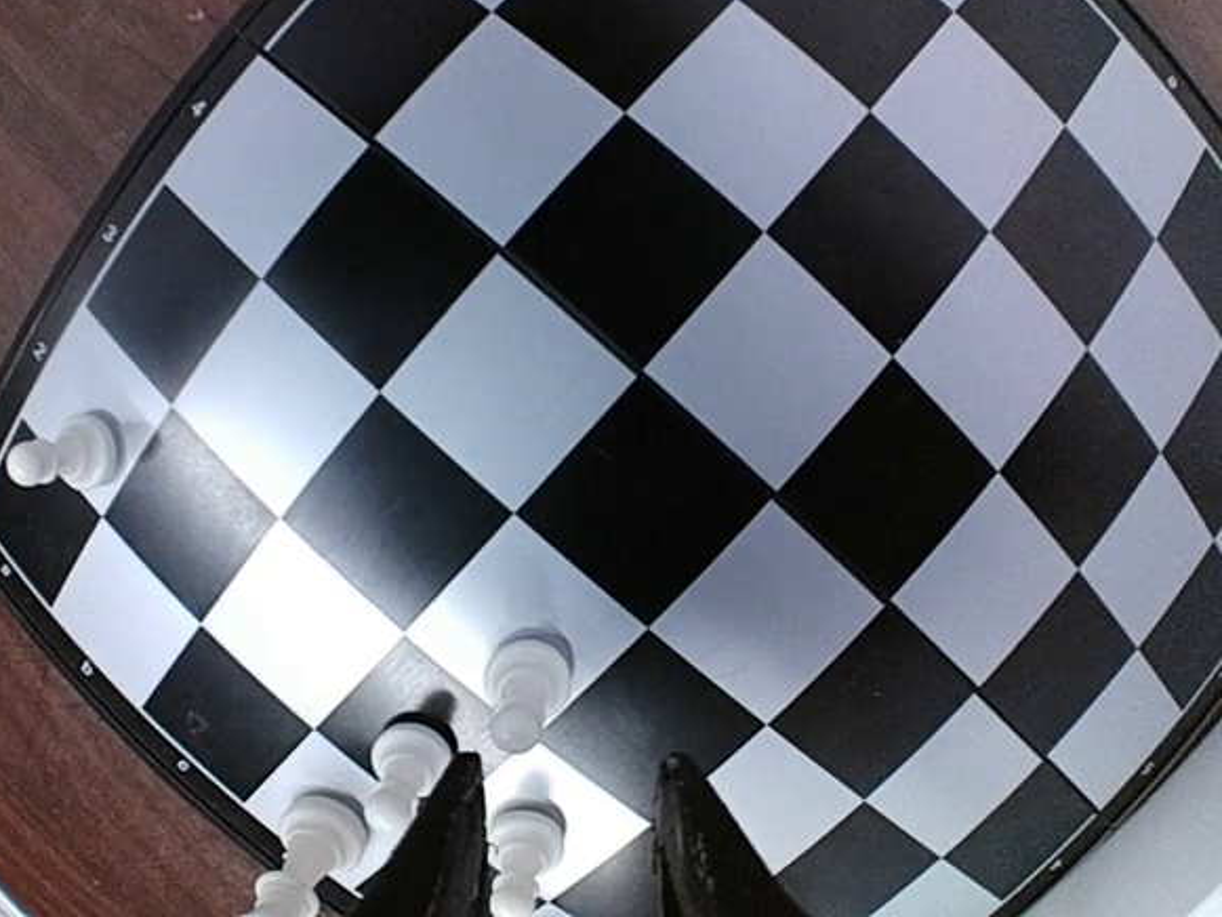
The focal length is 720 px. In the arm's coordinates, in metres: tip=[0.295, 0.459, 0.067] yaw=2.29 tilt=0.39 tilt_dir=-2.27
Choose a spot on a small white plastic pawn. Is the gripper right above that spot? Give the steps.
Small white plastic pawn: pixel (411, 758)
Spot straight below the gripper: (581, 698)
Offset right in the image ≈ -0.032 m
Offset up in the image ≈ -0.011 m
Image right, in the arm's axes = (cos(yaw), sin(yaw)) = (cos(2.29), sin(2.29)) = (-0.659, 0.752)
Image up, in the arm's axes = (-sin(yaw), cos(yaw)) = (-0.752, -0.659)
Move = offset right * image right + offset up * image up = -0.032 * (-0.659, 0.752) + (-0.011) * (-0.752, -0.659) = (0.029, -0.017) m
New position = tip + move = (0.295, 0.459) + (0.029, -0.017) = (0.324, 0.442) m
Distance to move = sqrt(0.029^2 + (-0.017)^2) = 0.034 m
Lined up (within 0.02 m)? 0.034 >= 0.02, so no
